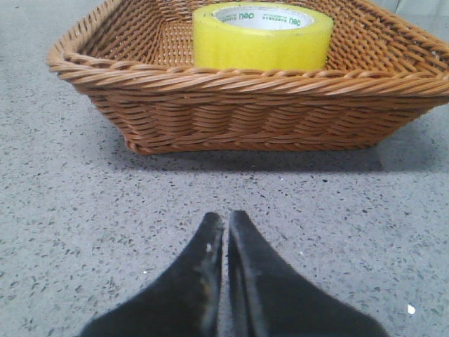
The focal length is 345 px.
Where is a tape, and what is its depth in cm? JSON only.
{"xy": [261, 37], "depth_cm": 23.7}
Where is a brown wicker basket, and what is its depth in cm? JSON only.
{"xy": [246, 113], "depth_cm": 19.5}
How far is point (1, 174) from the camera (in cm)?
20.8
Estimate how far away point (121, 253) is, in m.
0.16
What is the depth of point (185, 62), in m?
0.34
